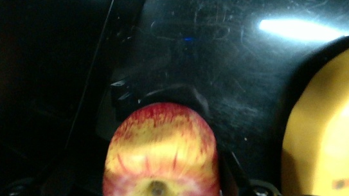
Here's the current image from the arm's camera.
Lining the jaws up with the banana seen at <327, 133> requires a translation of 10.1 centimetres right and 3.0 centimetres up.
